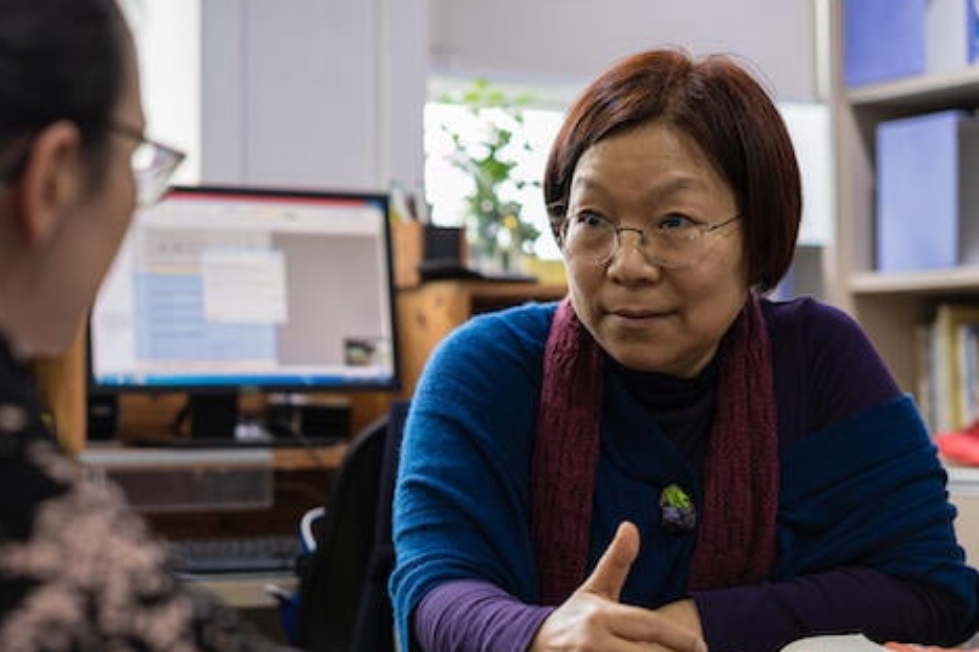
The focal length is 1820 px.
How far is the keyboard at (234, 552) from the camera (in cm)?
298.0
